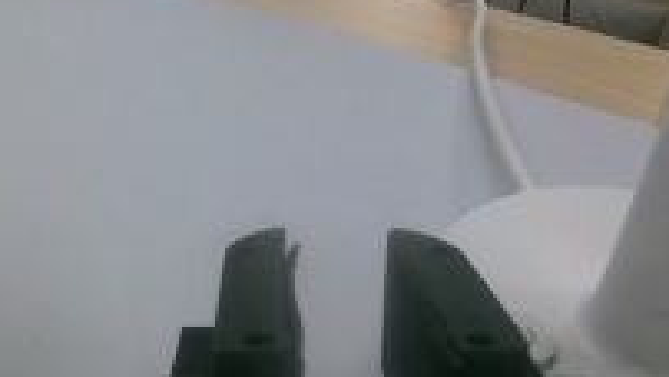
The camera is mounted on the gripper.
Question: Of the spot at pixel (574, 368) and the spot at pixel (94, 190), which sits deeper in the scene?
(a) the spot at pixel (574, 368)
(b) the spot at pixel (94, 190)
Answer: b

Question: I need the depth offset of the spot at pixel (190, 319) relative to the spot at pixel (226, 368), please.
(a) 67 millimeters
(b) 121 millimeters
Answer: b

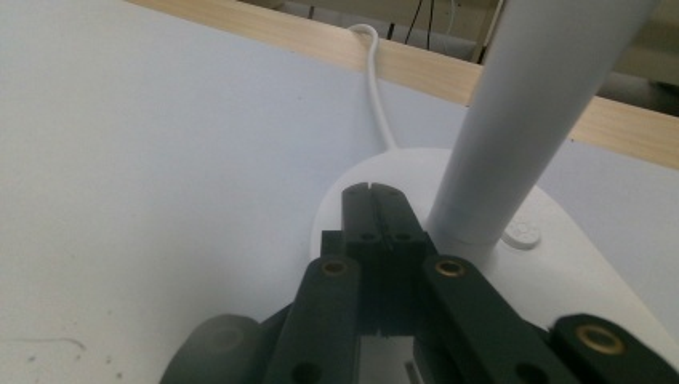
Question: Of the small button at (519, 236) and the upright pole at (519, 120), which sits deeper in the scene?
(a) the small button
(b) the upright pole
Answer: a

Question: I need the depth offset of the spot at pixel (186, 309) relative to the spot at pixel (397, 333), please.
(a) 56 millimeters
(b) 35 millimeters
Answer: a

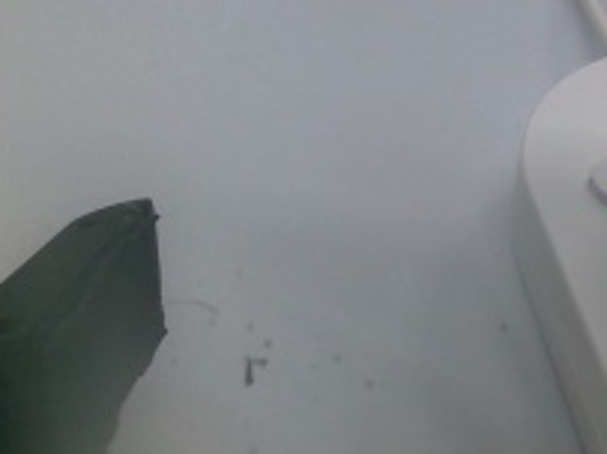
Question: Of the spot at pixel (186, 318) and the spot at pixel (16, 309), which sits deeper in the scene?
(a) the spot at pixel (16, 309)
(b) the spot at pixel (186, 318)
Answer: b

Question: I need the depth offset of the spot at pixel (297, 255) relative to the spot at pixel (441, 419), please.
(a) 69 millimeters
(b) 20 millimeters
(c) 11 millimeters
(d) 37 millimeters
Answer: d

